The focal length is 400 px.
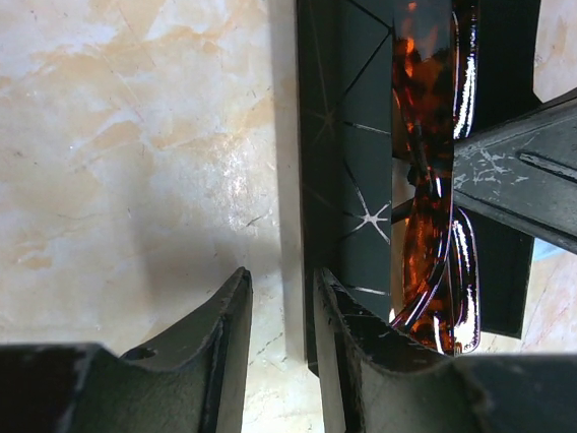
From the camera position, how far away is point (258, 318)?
0.520ft

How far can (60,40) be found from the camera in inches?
4.34

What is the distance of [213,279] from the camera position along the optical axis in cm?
14.6

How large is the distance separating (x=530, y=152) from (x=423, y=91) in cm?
4.5

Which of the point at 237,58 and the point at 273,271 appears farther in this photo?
the point at 273,271

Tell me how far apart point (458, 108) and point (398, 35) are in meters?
0.032

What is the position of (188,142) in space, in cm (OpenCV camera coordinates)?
(-3.4, -2.5, 13.3)

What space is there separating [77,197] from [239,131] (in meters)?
0.057

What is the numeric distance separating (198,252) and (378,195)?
0.222 ft

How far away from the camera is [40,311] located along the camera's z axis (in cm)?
11.8

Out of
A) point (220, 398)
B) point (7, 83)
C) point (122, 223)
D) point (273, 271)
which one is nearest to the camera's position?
point (220, 398)

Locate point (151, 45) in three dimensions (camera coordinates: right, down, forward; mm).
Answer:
(-42, -53, 122)

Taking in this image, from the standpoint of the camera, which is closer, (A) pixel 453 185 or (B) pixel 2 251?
(B) pixel 2 251

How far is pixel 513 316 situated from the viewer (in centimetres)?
18.1

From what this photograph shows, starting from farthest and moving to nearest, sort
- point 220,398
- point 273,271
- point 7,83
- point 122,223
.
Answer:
1. point 273,271
2. point 122,223
3. point 7,83
4. point 220,398

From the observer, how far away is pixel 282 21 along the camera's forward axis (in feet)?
0.469

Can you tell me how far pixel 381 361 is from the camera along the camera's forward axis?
0.069m

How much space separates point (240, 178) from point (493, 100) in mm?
116

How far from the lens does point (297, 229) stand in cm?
16.0

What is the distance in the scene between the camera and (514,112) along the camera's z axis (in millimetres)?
174

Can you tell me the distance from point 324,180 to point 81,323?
0.313ft

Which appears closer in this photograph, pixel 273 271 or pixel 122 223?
pixel 122 223

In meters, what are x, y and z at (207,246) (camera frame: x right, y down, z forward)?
(-0.029, 0.011, 0.143)
